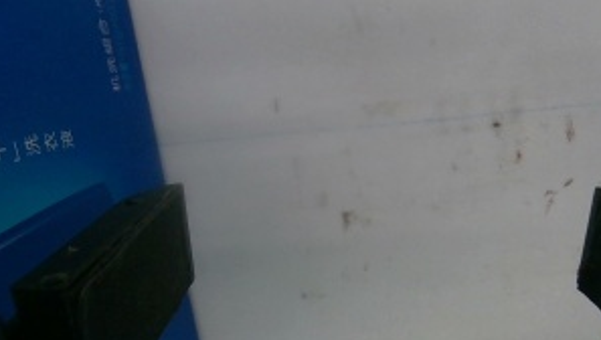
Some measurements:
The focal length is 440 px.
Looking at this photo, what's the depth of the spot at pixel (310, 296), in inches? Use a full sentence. The estimated depth of the spot at pixel (310, 296) from the camera is 8.2 inches.
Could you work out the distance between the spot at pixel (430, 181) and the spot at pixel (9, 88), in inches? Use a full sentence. As the crow flies, the spot at pixel (430, 181) to the spot at pixel (9, 88) is 6.0 inches.
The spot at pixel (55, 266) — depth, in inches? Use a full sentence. The distance from the camera to the spot at pixel (55, 266) comes out to 2.7 inches.
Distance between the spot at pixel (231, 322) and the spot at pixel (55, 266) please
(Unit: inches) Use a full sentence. Measured in 3D, the distance from the spot at pixel (231, 322) to the spot at pixel (55, 266) is 6.2 inches.
